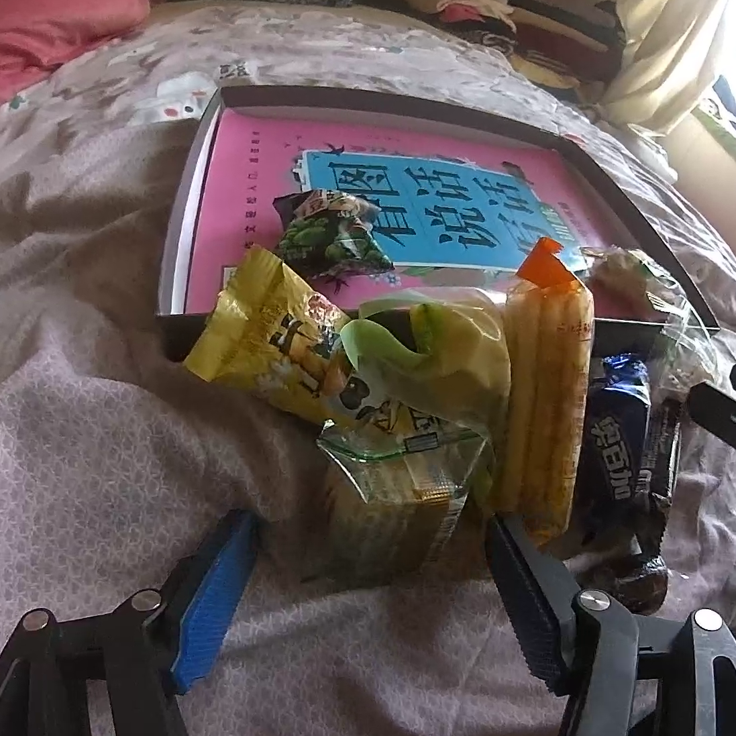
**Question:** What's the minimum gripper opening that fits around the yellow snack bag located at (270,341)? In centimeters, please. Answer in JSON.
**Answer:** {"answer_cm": 4.7}

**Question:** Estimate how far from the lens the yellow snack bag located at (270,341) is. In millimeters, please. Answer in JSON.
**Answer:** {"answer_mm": 108}

